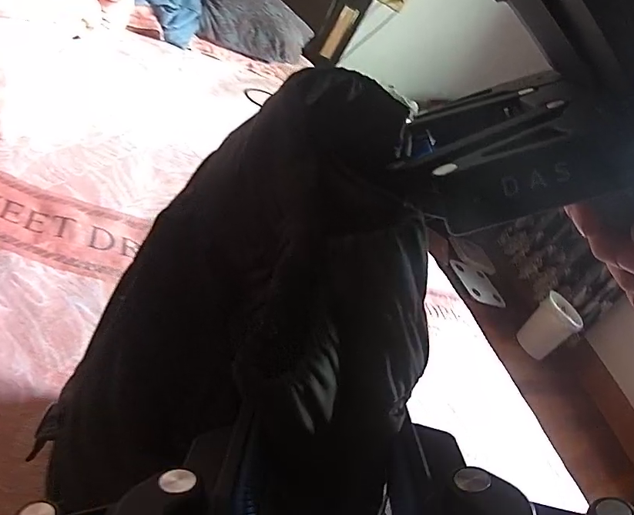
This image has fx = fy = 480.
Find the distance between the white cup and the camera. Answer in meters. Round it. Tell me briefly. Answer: The white cup sits about 2.0 metres away.
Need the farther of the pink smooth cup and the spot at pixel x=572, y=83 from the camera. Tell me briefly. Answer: I can't see the pink smooth cup here.
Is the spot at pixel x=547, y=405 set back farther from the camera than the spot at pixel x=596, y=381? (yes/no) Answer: No.
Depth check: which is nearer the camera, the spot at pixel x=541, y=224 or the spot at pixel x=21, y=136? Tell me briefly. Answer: The spot at pixel x=21, y=136 is the nearer one.
